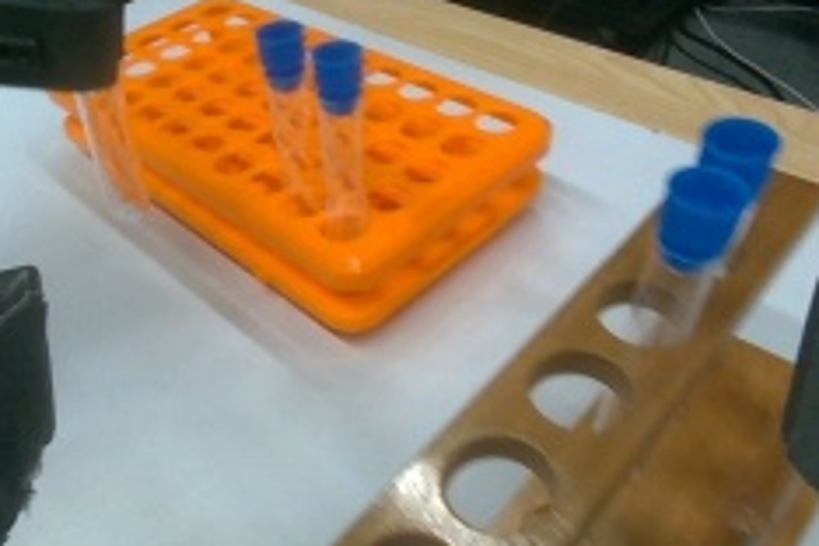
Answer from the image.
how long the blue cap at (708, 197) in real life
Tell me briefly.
close to 0.9 in
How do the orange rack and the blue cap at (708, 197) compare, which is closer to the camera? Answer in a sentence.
The nearer one is the blue cap.
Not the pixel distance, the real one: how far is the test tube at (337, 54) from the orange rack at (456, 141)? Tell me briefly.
Approximately 3.9 in.
